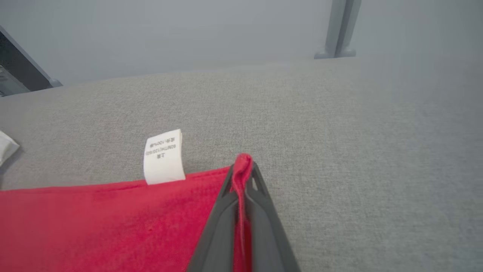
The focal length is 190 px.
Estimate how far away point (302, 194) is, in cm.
13.1
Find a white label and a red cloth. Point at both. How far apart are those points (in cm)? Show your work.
White label: at (163, 163), depth ≈ 11.7 cm
Red cloth: at (62, 224), depth ≈ 13.2 cm
Offset across the image ≈ 9.4 cm
Depth offset = 13.2 - 11.7 = 1.5 cm
Straight-line distance = √(offset across the image² + depth offset²) = √(9.4² + 1.5²) = 9.5 cm
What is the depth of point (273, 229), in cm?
6.3
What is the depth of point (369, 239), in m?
0.110
